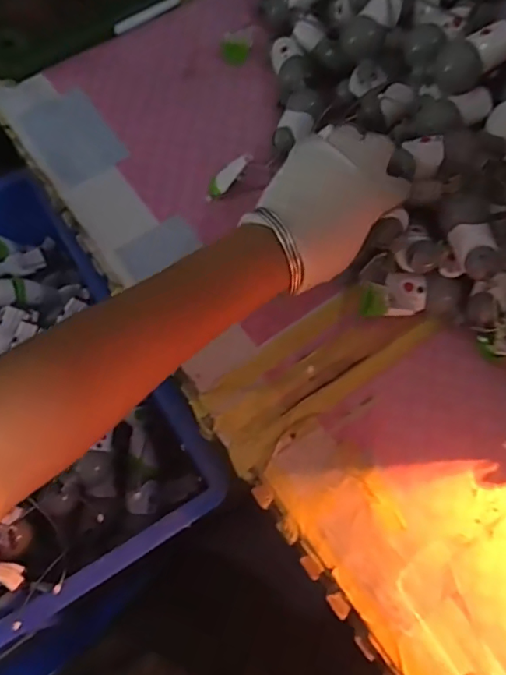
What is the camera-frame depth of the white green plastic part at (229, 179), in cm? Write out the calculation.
Edge pixels: (246, 154), (208, 199)
Actual size across the line of sight ≈ 5.3 cm
Apparent size = sqrt((246 - 208)^2 + (199 - 154)^2) = 59 px
Focal length ≈ 540 px
Depth = focal length * actual size / apparent size = 540 * 5.3 / 59 = 48.5 cm
